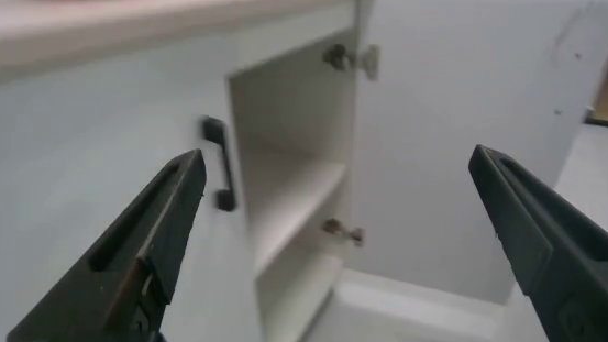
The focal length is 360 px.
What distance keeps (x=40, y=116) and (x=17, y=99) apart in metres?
0.016

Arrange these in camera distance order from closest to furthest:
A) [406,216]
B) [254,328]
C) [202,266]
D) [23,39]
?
[23,39] < [202,266] < [254,328] < [406,216]

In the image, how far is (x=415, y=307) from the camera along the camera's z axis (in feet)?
2.925

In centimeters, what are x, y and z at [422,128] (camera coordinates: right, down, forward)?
(22.8, -8.2, 68.3)

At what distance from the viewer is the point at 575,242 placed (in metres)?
0.080

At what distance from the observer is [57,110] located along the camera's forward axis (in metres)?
0.229

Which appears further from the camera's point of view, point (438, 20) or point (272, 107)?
point (272, 107)

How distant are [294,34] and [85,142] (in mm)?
293

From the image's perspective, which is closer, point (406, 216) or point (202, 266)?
point (202, 266)

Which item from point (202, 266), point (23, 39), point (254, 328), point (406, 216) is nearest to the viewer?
point (23, 39)

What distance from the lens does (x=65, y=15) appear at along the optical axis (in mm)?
223

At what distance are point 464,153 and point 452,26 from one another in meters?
0.229

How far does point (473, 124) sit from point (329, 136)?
281mm

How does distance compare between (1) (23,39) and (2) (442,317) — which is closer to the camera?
(1) (23,39)

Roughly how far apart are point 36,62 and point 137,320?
0.655 feet

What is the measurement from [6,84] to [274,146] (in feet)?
2.081

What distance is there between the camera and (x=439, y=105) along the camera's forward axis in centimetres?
65.4

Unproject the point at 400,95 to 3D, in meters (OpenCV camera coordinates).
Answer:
(0.182, -0.143, 0.671)

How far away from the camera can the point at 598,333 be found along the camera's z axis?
66 mm

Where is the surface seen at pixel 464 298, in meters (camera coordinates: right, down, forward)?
(0.389, 0.309, 0.848)

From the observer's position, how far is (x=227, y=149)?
0.358m

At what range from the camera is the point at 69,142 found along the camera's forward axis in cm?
24.2

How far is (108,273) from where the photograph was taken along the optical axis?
0.245ft
